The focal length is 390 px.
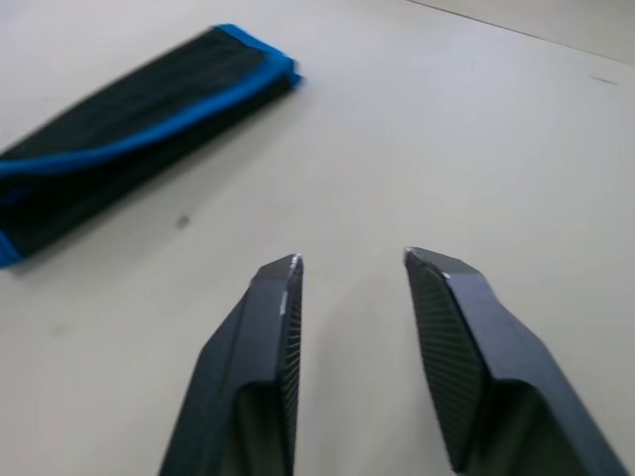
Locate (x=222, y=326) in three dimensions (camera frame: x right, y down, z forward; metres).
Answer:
(-0.016, 0.016, 0.067)

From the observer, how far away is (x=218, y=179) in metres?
0.169

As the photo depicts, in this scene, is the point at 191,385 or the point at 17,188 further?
the point at 17,188

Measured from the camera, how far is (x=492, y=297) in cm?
6.7

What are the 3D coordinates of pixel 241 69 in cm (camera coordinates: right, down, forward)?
(-3.9, -8.4, 19.8)

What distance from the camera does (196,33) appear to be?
237mm

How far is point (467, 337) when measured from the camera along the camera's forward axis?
2.43 inches

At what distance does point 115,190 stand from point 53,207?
27 mm

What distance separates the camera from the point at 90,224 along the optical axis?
0.166 meters

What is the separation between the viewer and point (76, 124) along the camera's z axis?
0.617ft

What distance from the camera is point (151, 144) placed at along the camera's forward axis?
176mm

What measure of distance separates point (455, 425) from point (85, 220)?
0.539 ft

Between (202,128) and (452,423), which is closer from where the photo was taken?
(452,423)

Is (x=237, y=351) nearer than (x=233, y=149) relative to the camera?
Yes

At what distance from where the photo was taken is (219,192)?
0.542ft

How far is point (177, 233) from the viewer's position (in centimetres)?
15.6

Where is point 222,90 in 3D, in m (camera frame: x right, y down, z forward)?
(-0.047, -0.070, 0.190)

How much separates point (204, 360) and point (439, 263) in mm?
49

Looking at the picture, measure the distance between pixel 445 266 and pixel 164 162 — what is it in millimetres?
143

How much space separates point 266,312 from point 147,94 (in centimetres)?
17.1

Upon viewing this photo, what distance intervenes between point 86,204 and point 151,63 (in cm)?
9.3
